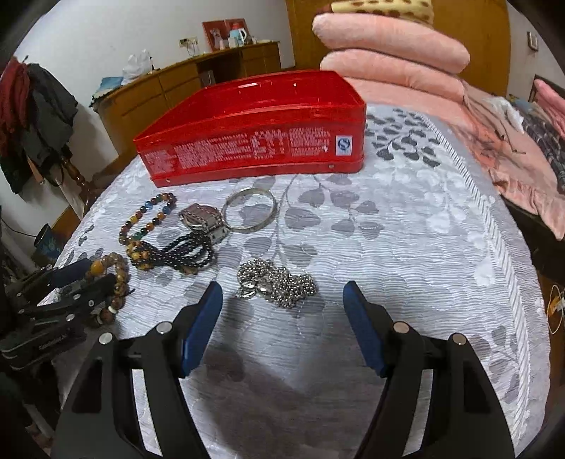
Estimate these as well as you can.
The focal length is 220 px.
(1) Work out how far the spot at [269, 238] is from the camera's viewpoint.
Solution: about 159 millimetres
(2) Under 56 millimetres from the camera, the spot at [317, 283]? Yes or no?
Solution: no
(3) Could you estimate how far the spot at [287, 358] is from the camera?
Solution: about 103 millimetres
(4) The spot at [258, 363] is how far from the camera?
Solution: about 103 millimetres
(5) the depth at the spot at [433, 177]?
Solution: about 181 millimetres
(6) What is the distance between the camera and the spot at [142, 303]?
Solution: about 132 millimetres
